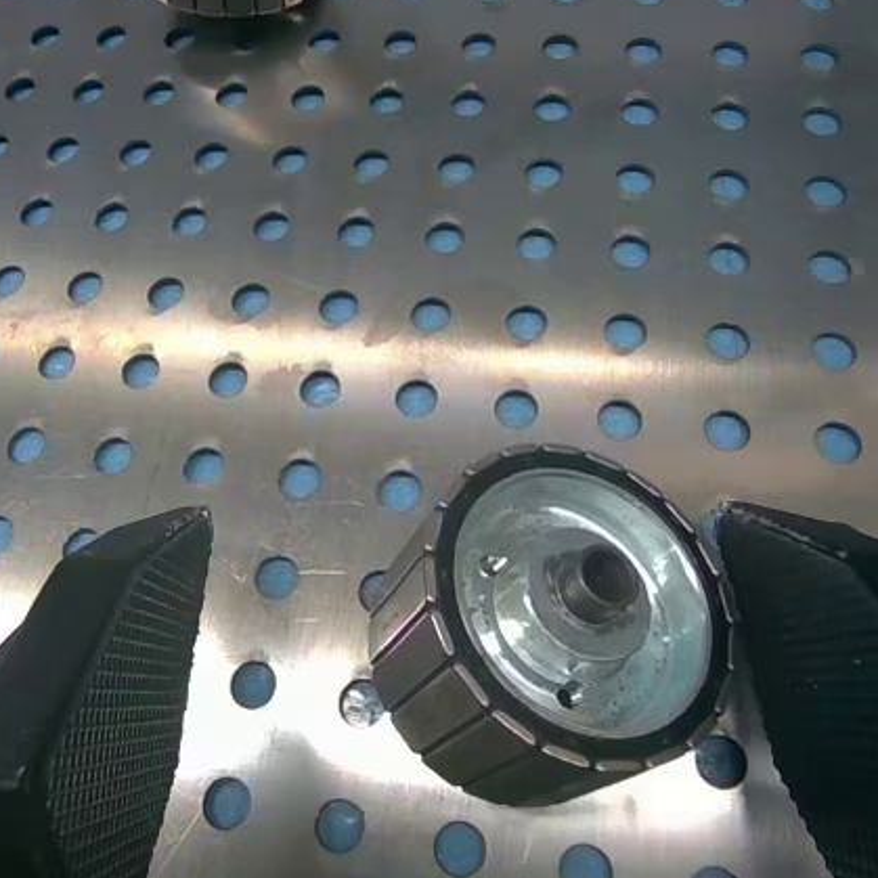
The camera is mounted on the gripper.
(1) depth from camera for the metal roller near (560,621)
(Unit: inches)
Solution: about 3.6in
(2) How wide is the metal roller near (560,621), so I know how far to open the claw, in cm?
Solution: about 4.2cm
